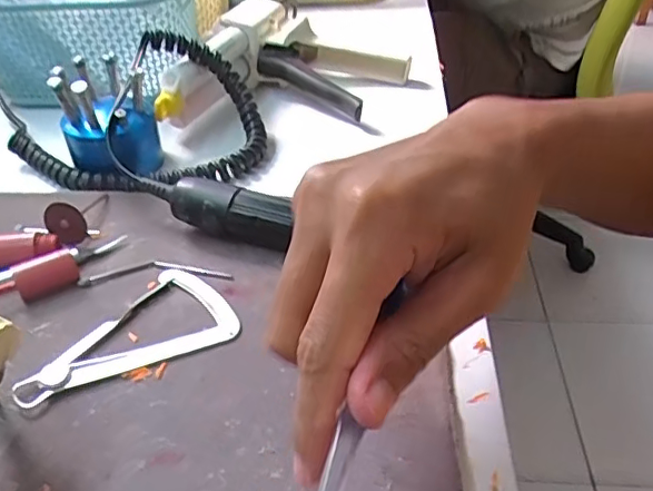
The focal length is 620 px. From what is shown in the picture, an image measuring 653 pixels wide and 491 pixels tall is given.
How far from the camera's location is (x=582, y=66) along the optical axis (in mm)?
1201

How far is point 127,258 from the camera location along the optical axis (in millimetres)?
339

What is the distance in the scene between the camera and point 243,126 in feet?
1.438

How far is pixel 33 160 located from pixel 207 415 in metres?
0.252

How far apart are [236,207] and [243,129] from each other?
12.2 centimetres

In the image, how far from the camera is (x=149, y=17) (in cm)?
45.1

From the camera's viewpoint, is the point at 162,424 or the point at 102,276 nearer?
the point at 162,424

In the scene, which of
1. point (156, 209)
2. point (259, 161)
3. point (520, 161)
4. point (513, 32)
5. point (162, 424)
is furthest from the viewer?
point (513, 32)

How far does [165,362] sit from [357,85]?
327mm

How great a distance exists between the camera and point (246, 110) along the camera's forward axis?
17.23 inches

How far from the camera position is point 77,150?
1.303 feet

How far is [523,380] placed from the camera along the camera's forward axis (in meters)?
1.158

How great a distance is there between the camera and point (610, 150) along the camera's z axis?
28.8cm

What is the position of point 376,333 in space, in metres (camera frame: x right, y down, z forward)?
(0.015, 0.026, 0.188)

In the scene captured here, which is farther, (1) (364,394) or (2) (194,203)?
(2) (194,203)

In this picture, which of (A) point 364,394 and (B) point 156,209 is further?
(B) point 156,209

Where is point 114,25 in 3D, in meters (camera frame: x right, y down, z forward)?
(-0.153, -0.159, 0.449)

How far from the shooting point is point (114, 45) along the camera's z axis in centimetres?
45.8

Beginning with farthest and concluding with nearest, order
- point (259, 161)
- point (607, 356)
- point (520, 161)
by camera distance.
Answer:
point (607, 356), point (259, 161), point (520, 161)

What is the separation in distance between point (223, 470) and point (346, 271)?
0.103 metres

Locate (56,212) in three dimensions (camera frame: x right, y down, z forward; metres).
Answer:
(-0.149, -0.018, 0.342)

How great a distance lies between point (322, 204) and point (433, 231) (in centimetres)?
3.6

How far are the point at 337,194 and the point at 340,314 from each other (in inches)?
1.46
